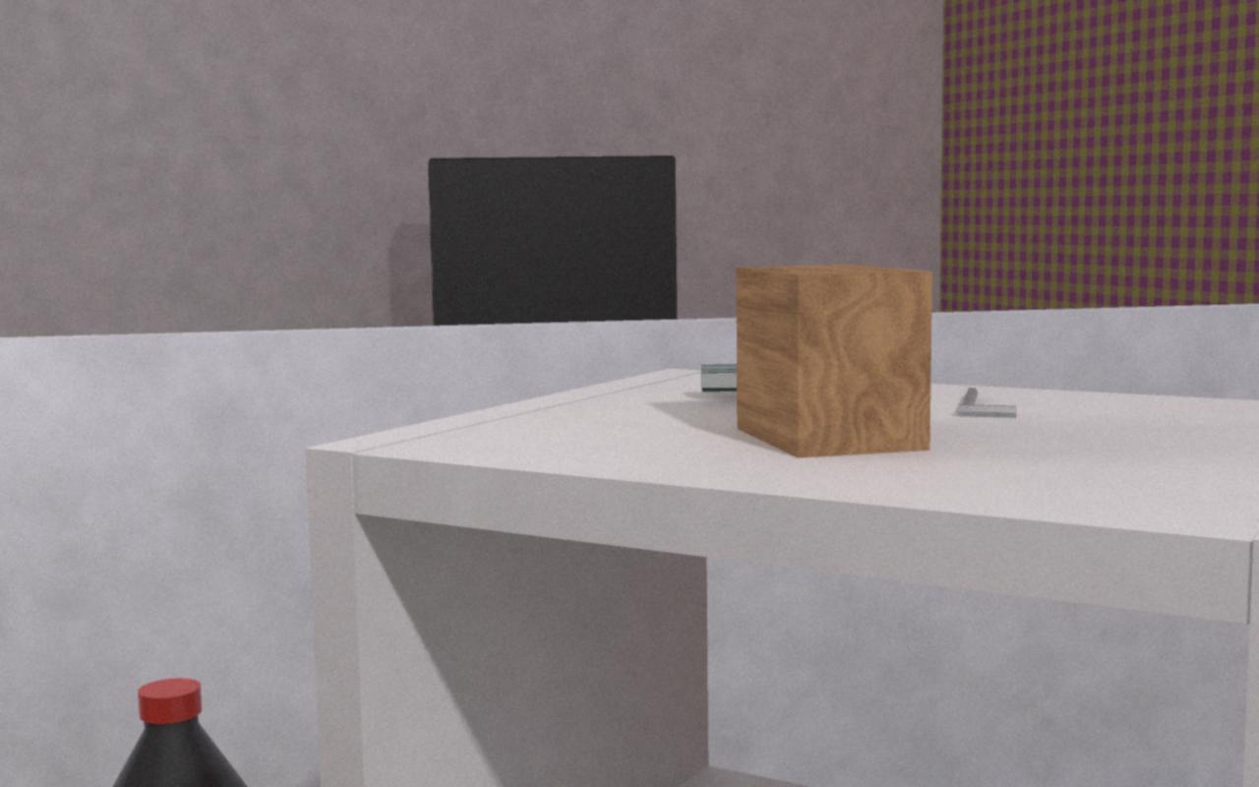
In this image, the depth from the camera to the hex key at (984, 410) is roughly 46 centimeters.
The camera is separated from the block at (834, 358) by 39 centimeters.
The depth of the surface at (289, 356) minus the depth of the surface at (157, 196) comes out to -194 centimeters.
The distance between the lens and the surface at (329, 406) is 92 centimeters.
